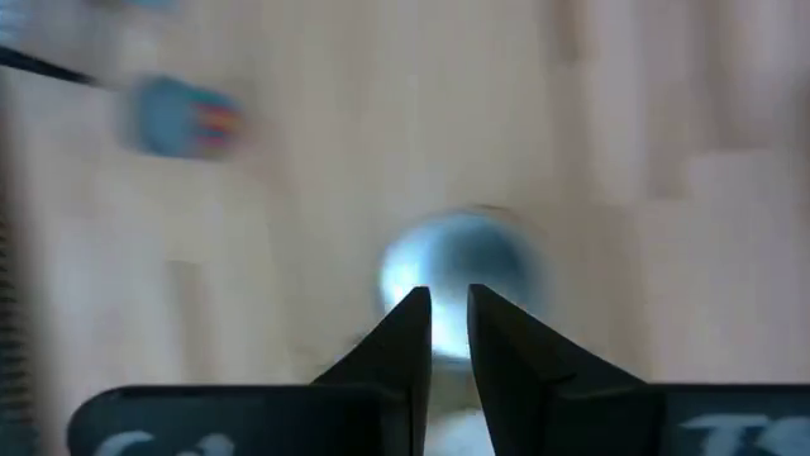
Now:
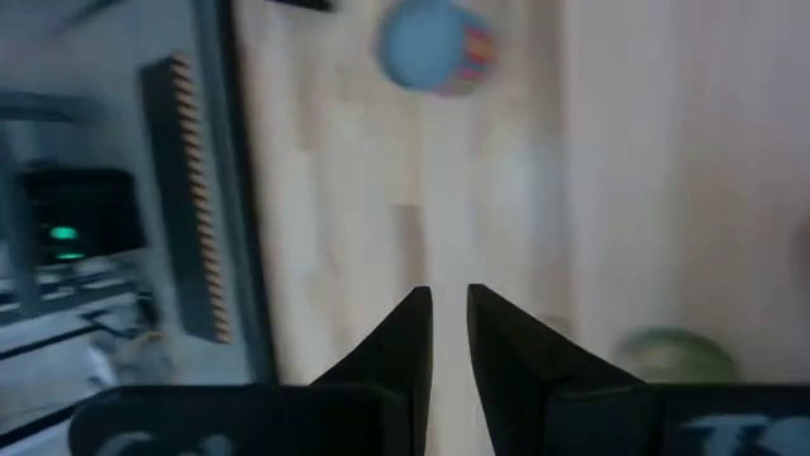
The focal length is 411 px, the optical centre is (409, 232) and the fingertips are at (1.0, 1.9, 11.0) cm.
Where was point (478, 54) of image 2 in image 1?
[218, 125]
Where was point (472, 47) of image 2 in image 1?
[208, 119]
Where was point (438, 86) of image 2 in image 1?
[182, 152]
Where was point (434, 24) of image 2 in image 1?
[177, 100]
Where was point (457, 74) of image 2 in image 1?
[199, 139]
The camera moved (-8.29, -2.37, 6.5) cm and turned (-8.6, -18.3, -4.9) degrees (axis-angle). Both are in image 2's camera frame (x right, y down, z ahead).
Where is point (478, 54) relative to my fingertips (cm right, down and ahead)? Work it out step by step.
Match in image 1: (218, 125)
Lens distortion: small
Corrected for the turn = (218, 125) rotated by (8.6, 18.3, 4.9) degrees = (367, 58)
Shift in x = 367 - 478 = -111 px
Pixels from centre = 367 - 409 = -42 px
Depth = (focal length × move right - pixels from centre × move ahead) / shift = (411 × (-8.29) - (-42) × 6.5) / (-111) = (-3407.19 - (-273)) / (-111) = -3134.19 / (-111) = 28.2 cm
Right of the camera = (x - centre x) × depth / focal length = (478 - 409) × 28.2 / 411 = 4.7 cm
Down from the camera = (y - centre y) × depth / focal length = (54 - 232) × 28.2 / 411 = -12.2 cm
Offset = (right, down, depth) - fingertips = (4.7, -12.2, 28.2) - (1.0, 1.9, 11.0) = (3.7, -14.1, 17.2) cm
Would the fingertips close on that exact spot? no
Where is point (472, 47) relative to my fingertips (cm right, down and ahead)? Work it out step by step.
Match in image 1: (208, 119)
Lens distortion: small
Corrected for the turn = (208, 119) rotated by (8.6, 18.3, 4.9) degrees = (359, 52)
Shift in x = 359 - 472 = -113 px
Pixels from centre = 359 - 409 = -50 px
Depth = (focal length × move right - pixels from centre × move ahead) / shift = (411 × (-8.29) - (-50) × 6.5) / (-113) = (-3407.19 - (-325)) / (-113) = -3082.19 / (-113) = 27.3 cm
Right of the camera = (x - centre x) × depth / focal length = (472 - 409) × 27.3 / 411 = 4.2 cm
Down from the camera = (y - centre y) × depth / focal length = (47 - 232) × 27.3 / 411 = -12.3 cm
Offset = (right, down, depth) - fingertips = (4.2, -12.3, 27.3) - (1.0, 1.9, 11.0) = (3.2, -14.2, 16.3) cm
Would the fingertips close on that exact spot? no
